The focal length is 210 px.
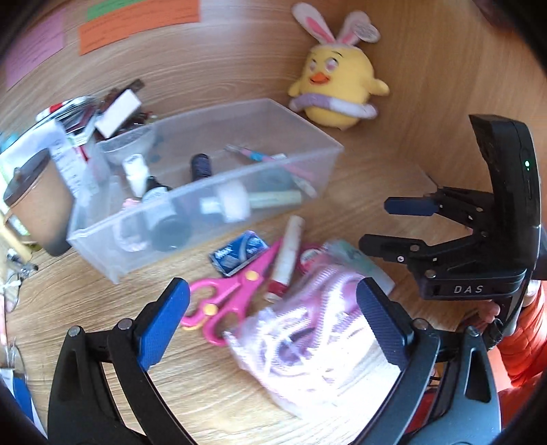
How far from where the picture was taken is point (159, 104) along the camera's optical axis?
0.951 feet

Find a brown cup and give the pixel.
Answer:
[37,202]

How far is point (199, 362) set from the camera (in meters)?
0.13

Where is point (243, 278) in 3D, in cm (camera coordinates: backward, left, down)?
(-17.0, 2.5, 4.8)

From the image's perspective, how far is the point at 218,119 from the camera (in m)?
0.26

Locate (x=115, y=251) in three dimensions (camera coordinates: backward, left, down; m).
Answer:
(-0.136, 0.131, 0.025)

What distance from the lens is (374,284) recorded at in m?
0.10

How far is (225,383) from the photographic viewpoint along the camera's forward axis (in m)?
0.12

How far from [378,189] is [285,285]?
0.20 meters

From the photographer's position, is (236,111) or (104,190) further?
(236,111)

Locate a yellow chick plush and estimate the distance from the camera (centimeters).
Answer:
(338, 81), 28.6 centimeters

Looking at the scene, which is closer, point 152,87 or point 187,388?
point 187,388

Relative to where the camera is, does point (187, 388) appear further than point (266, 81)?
No

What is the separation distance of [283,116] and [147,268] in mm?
242

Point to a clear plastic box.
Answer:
[218,205]

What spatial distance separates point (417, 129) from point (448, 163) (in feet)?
0.28

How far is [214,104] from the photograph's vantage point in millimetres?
349

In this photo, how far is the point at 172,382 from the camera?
113 millimetres

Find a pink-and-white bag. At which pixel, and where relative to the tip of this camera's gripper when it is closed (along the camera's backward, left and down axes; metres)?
(307,338), offset (0.008, -0.023, 0.043)

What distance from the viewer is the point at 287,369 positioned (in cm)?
10.5

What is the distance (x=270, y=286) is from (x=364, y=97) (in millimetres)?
347

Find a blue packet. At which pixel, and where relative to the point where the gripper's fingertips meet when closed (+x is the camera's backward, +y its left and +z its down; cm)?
(239, 253), offset (-5.5, 3.1, -0.6)
